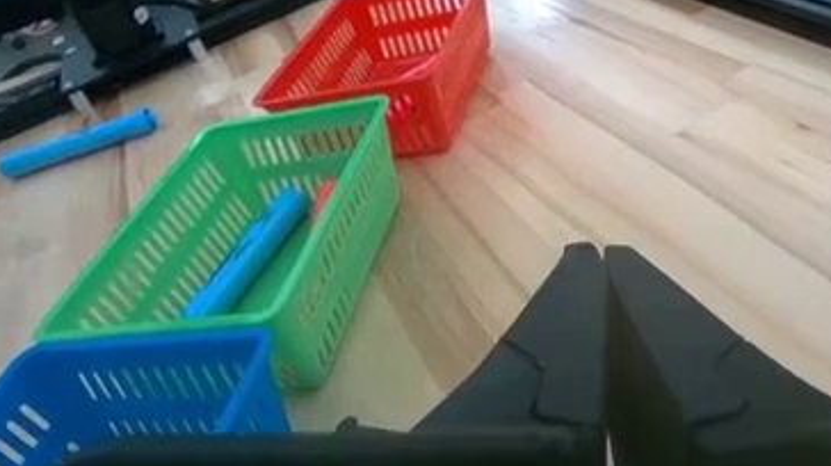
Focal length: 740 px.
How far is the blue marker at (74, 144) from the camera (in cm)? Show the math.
Physical size ~ 12.0 cm
Opposite edges: (1, 169), (153, 119)
Size in the image = sqrt((153 - 1)**2 + (169 - 119)**2) = 160 px
Depth = focal length * physical size / size in the image = 740 * 12.0 / 160 = 55.5 cm
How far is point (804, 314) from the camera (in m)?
0.274
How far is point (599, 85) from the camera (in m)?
0.447
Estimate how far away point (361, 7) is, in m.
0.527
